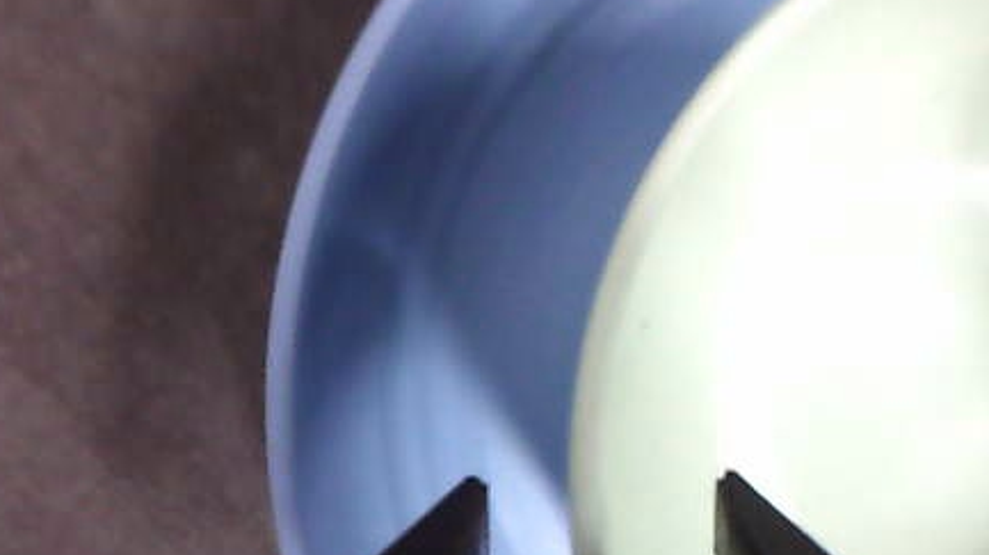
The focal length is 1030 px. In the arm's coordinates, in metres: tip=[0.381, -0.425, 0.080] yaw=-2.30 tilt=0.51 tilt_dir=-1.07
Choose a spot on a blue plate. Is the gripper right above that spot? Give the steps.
Blue plate: pixel (521, 71)
Where the gripper would land: (614, 506)
Gap right in the picture ≈ -0.008 m
Gap up in the picture ≈ 0.061 m
Picture right, in the arm's axes = (cos(yaw), sin(yaw)) = (cos(-2.30), sin(-2.30)) = (-0.666, -0.746)
Picture up, in the arm's axes = (-sin(yaw), cos(yaw)) = (0.746, -0.666)
Move = gap right × picture right + gap up × picture up = -0.008 × (-0.666, -0.746) + 0.061 × (0.746, -0.666) = (0.051, -0.035) m
Goal = tip + move = (0.381, -0.425) + (0.051, -0.035) = (0.432, -0.460) m
Length of the move = √(0.051² + (-0.035)²) = 0.062 m
Lined up (within 0.02 m)? 0.062 ≥ 0.02, so no
